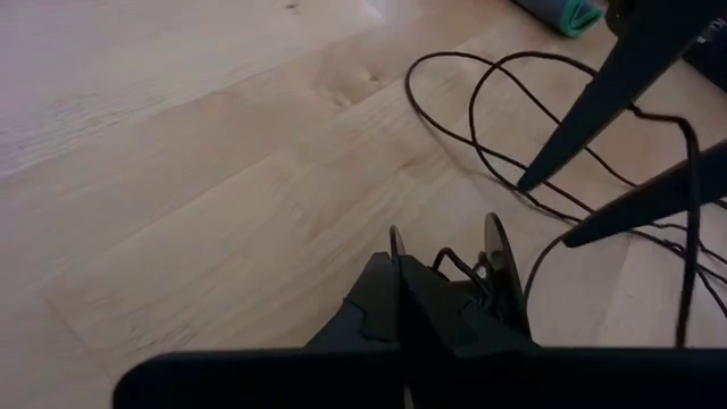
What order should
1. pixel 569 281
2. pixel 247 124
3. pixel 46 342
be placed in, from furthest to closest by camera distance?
pixel 569 281, pixel 247 124, pixel 46 342

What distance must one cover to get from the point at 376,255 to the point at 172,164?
0.101m

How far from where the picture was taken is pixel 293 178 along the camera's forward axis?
16.8 centimetres

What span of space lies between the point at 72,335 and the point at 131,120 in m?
0.088

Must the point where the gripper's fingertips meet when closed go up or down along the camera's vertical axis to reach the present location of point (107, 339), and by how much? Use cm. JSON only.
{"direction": "down", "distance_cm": 2.3}

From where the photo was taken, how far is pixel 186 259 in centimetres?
13.5

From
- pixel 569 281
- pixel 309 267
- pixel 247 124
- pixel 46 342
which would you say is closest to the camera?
pixel 46 342

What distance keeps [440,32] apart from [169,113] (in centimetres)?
20.3

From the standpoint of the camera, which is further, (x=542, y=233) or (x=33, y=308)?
(x=542, y=233)

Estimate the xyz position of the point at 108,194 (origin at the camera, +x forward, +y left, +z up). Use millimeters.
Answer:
(137, 97, 5)

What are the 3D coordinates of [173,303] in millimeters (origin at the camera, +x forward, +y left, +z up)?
(127, 67, -33)

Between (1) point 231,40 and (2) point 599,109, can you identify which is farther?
(1) point 231,40

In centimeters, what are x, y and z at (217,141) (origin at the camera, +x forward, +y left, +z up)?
(16.5, 6.7, 3.0)

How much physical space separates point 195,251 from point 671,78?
1.623 ft

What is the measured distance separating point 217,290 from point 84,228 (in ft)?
0.167

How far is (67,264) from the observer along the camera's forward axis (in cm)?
12.2

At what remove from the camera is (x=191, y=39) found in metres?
0.189

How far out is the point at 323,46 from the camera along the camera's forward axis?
221 millimetres

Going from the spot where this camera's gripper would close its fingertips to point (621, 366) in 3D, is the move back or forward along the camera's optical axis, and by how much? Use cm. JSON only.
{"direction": "back", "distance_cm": 7.3}

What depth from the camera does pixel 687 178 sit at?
0.332 ft

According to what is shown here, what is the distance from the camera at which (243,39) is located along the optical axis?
20.2cm

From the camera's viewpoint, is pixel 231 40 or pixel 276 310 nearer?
pixel 276 310

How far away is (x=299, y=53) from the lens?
21.1cm

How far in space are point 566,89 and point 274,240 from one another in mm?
275

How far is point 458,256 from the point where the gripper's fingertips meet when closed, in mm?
77

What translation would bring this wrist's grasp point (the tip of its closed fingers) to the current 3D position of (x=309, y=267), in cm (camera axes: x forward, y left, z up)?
(4.1, 3.3, -0.5)

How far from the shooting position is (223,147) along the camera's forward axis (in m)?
0.164
